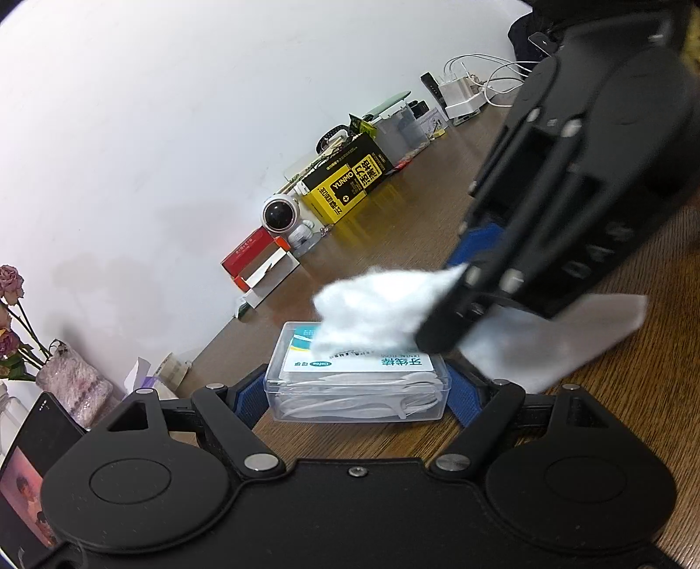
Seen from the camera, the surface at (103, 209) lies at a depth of 0.44 meters.
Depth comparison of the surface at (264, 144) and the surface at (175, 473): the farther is the surface at (264, 144).
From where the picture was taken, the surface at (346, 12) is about 0.53 meters away.
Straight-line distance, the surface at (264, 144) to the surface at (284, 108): 0.08 meters.
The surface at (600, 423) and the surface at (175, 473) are 0.11 meters apart.
